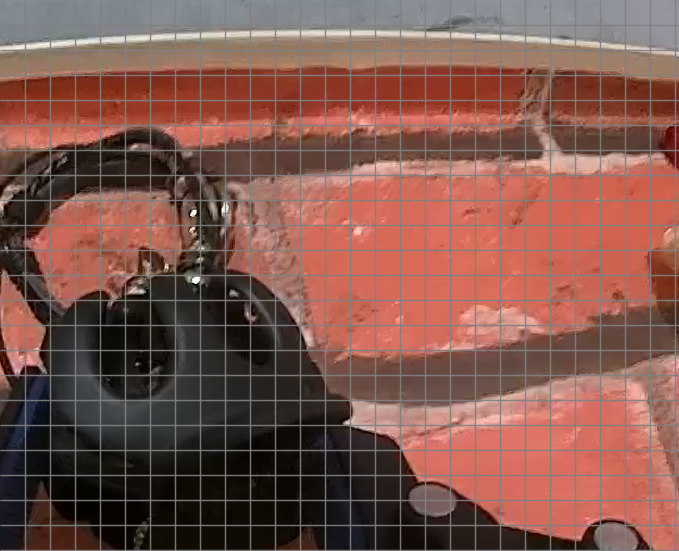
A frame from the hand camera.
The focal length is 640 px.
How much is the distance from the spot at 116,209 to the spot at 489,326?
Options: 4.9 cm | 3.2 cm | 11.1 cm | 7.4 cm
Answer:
11.1 cm
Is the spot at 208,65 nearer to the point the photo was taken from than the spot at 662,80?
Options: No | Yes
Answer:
Yes
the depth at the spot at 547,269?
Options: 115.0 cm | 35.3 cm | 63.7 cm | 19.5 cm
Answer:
19.5 cm
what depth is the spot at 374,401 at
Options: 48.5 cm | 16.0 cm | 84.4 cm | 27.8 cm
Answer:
16.0 cm
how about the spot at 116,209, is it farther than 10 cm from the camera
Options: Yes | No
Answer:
Yes
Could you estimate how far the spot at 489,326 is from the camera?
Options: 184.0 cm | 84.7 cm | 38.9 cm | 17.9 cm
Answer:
17.9 cm
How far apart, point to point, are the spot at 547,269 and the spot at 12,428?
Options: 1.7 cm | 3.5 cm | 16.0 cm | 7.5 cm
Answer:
16.0 cm
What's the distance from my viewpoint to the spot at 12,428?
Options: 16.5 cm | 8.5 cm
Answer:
8.5 cm
